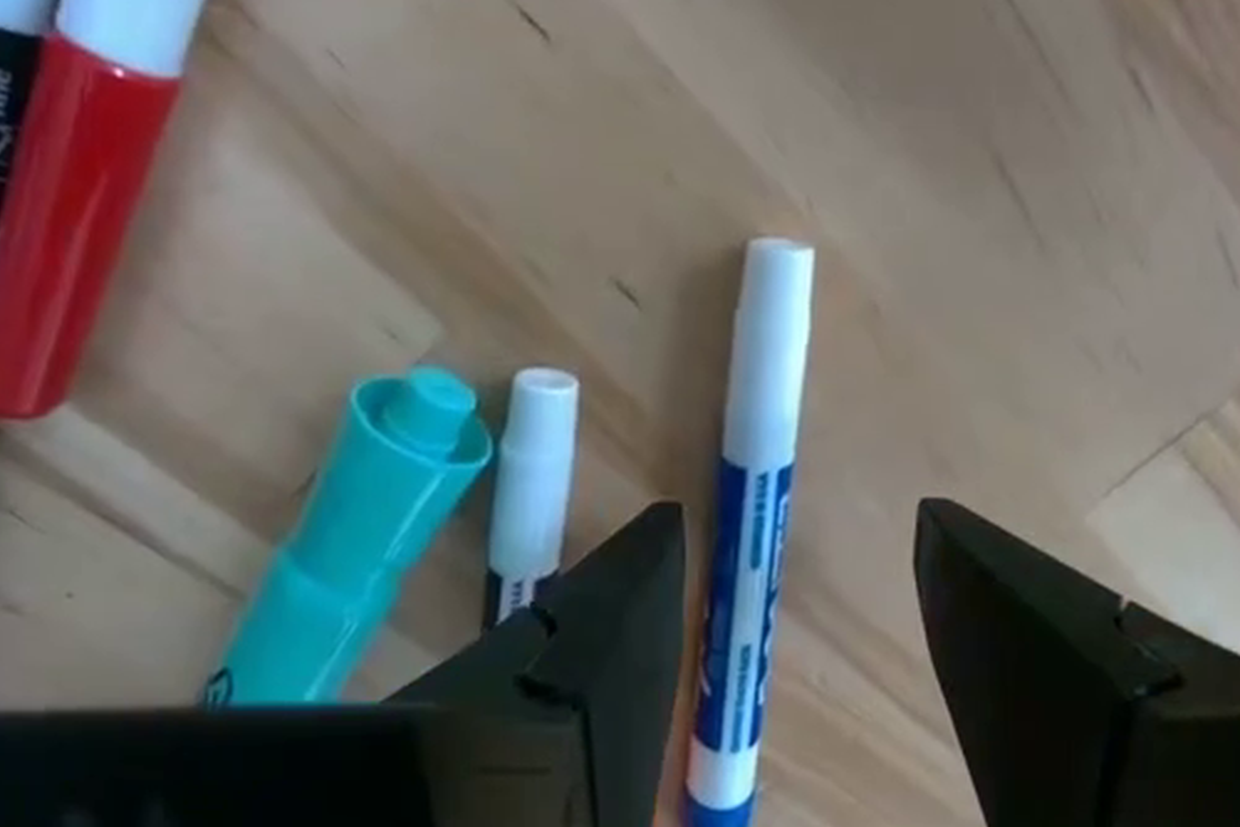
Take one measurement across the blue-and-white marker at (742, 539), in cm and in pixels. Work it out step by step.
Real size ≈ 1.0 cm
Edge pixels: (714, 536), (786, 544)
Size in pixels = √((786 - 714)² + (544 - 536)²) = 72 px
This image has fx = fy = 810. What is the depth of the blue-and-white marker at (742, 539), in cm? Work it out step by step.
Distance = focal length · real size / size in pixels = 810 · 1.0 / 72 = 11.2 cm
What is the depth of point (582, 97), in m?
0.10
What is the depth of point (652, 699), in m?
0.08
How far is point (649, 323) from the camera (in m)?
0.11
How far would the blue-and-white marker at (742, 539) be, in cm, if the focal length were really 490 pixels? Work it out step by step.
Distance = focal length · real size / size in pixels = 490 · 1.0 / 72 = 6.8 cm
